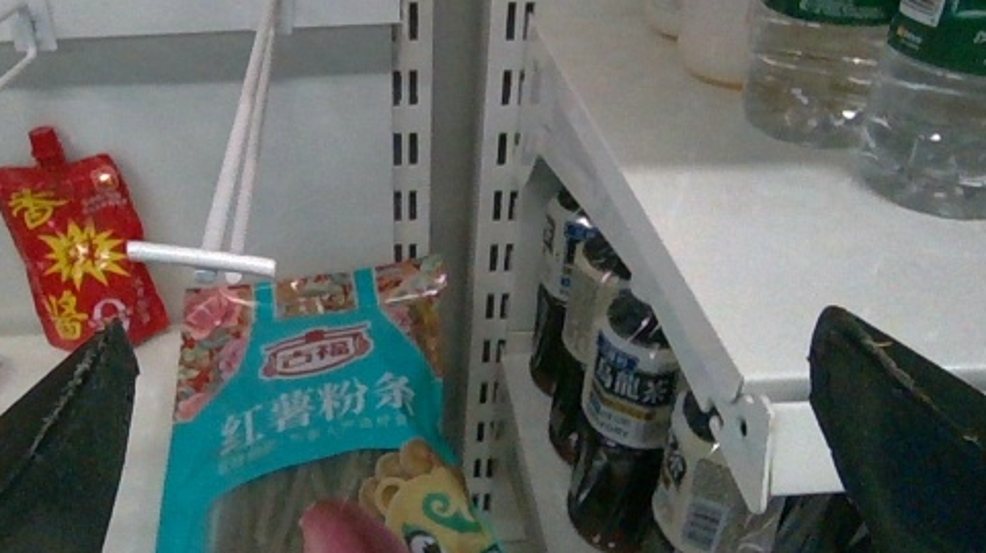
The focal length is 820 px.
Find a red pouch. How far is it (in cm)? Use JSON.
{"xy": [68, 209], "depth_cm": 57.5}
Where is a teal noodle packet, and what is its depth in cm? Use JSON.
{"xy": [322, 525], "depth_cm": 42.7}
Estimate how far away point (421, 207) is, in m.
0.637
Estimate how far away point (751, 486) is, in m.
0.254
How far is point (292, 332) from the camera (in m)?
0.584
